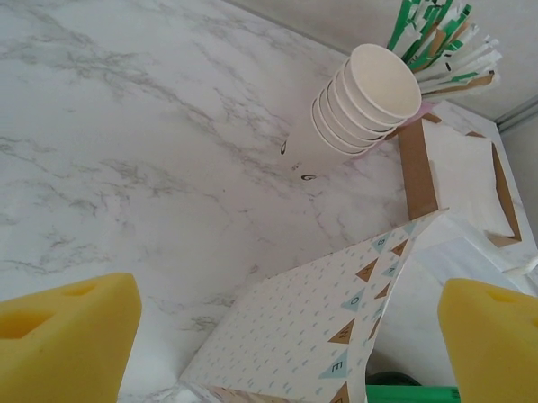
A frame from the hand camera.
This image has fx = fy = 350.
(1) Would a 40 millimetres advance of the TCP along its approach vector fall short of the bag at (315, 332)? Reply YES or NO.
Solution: YES
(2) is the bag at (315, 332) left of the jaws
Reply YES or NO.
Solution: NO
